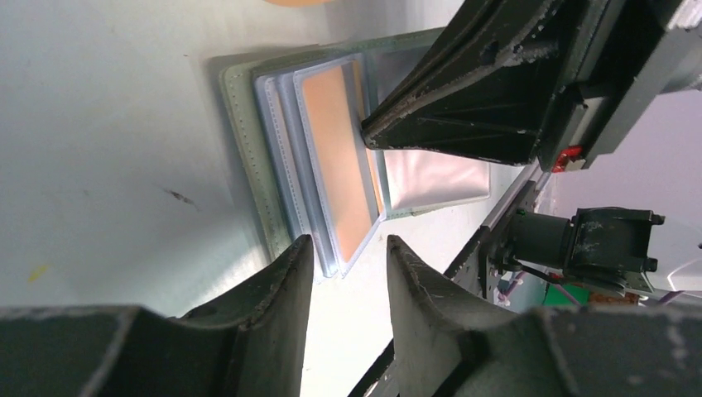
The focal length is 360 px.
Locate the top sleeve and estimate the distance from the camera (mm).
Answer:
(334, 157), 161 mm

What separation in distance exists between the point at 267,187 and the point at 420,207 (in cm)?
10.0

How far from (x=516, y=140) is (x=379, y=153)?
6.9cm

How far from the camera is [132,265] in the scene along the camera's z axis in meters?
0.115

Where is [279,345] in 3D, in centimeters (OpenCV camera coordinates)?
(-1.6, 3.1, 7.7)

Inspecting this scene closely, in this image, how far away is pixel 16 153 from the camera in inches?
3.52

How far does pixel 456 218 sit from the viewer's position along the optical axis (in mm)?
325

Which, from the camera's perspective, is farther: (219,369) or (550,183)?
(550,183)

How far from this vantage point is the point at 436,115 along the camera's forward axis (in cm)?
16.1

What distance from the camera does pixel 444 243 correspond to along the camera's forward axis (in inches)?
12.35

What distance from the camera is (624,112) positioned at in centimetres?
11.9

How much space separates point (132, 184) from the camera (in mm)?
111

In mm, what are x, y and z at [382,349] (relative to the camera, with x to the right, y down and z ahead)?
(21, 108, 255)

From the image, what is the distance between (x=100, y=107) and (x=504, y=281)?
1.602 feet

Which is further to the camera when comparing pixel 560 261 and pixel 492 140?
pixel 560 261

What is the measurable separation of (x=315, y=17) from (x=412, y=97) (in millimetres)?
57

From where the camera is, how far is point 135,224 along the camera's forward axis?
0.373 feet
